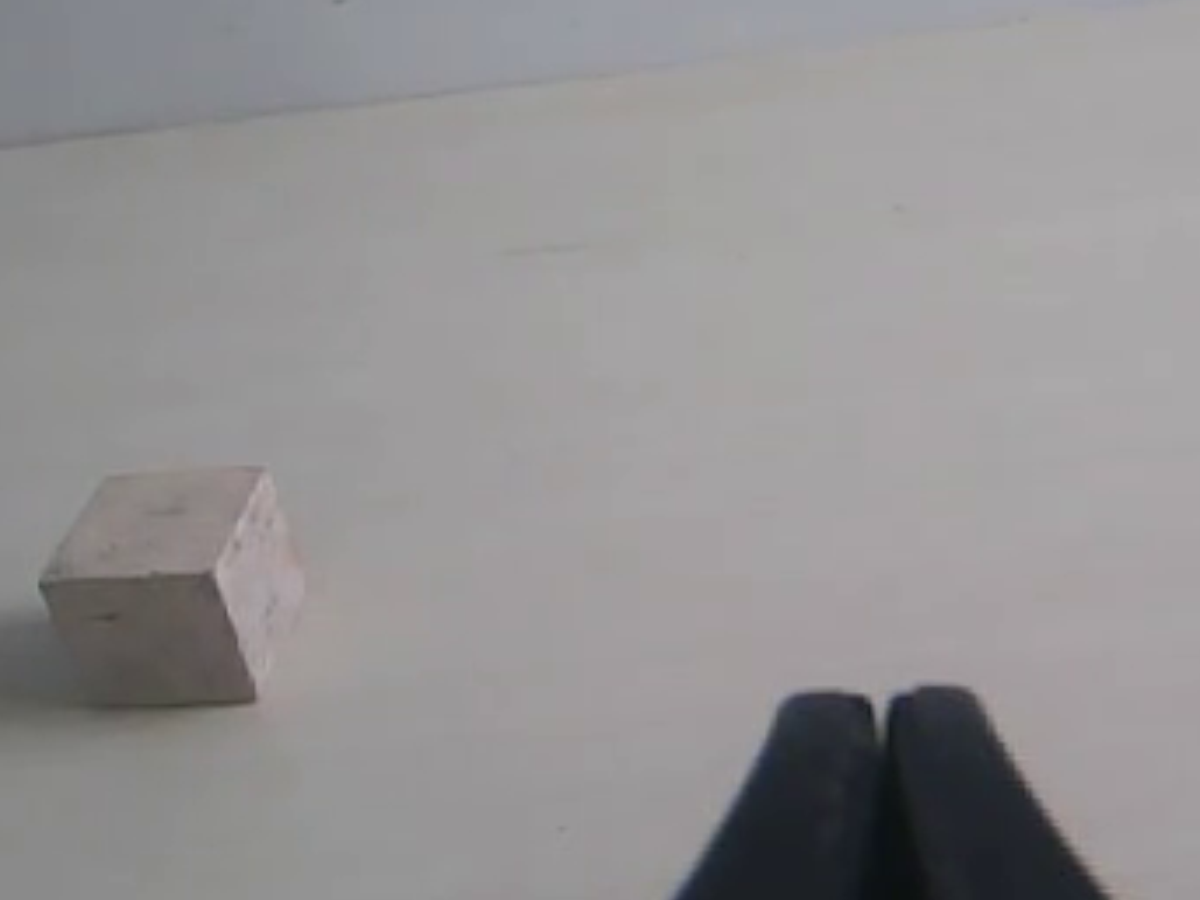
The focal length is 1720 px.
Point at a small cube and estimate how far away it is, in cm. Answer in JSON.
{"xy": [176, 583], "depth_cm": 37.4}
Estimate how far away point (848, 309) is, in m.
0.514
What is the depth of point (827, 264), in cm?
53.7
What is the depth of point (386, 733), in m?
0.379
